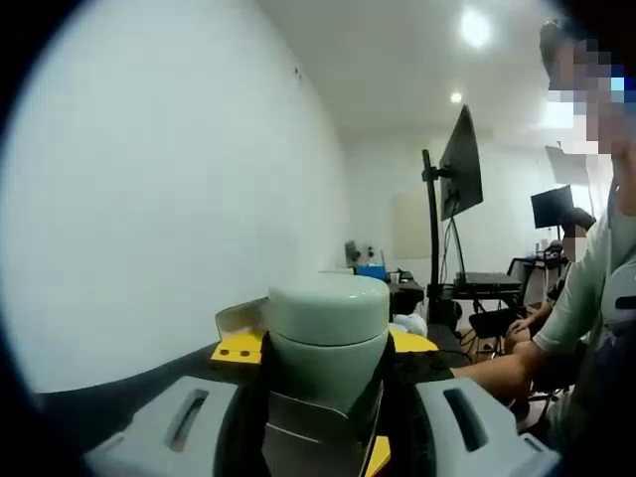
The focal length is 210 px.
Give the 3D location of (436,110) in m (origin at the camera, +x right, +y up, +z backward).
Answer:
(1.262, 1.419, -1.739)

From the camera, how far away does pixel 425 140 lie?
2.149m

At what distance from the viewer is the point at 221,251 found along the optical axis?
603mm

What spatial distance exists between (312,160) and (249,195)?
0.803 meters

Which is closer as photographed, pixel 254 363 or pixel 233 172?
pixel 254 363

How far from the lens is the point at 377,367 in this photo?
0.268 feet

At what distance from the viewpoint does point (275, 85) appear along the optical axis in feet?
3.052

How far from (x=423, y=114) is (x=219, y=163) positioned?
226.8 centimetres

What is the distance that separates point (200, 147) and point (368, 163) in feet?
7.170

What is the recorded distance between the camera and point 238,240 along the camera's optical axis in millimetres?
691

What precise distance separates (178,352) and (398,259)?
2.264 m

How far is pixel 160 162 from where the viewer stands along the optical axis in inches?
14.96

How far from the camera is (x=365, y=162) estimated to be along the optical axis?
239.7cm

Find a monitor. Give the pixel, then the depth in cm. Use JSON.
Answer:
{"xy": [462, 165], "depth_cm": 61.4}

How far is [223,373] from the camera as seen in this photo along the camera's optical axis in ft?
0.204

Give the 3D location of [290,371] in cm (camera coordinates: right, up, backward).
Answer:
(-1.4, -6.0, -8.1)

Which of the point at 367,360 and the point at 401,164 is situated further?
the point at 401,164

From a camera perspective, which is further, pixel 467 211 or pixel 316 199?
pixel 467 211
